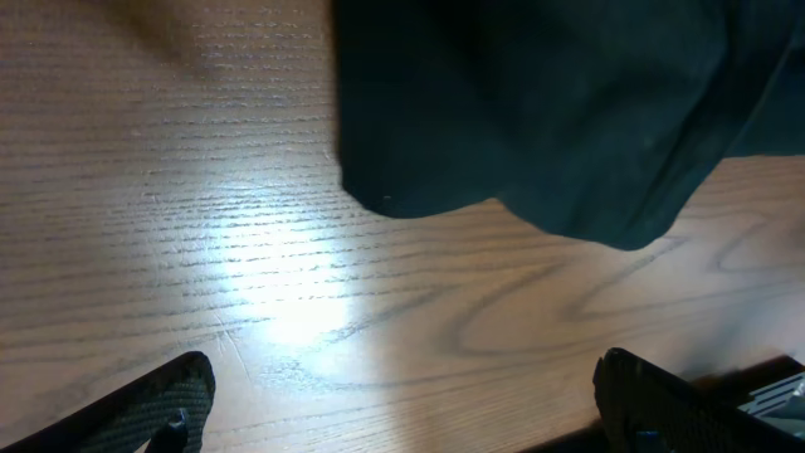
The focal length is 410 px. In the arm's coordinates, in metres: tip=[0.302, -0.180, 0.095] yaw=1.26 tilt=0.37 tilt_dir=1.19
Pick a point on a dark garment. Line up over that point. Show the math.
Dark garment: pixel (569, 107)
Going straight down, the gripper lands at: (318, 198)
Offset right in the picture ≈ 0.115 m
Offset up in the picture ≈ 0.037 m
Picture right, in the arm's axes = (cos(yaw), sin(yaw)) = (cos(1.26), sin(1.26)) = (0.306, 0.952)
Picture up, in the arm's axes = (-sin(yaw), cos(yaw)) = (-0.952, 0.306)
Move = offset right · picture right + offset up · picture up = 0.115 · (0.306, 0.952) + 0.037 · (-0.952, 0.306) = (0.000, 0.121) m
Target = tip + move = (0.302, -0.180) + (0.000, 0.121) = (0.302, -0.059) m
Distance to move = √(0.000² + 0.121²) = 0.121 m
Lined up to begin with (within 0.02 m)? 0.121 ≥ 0.02, so no
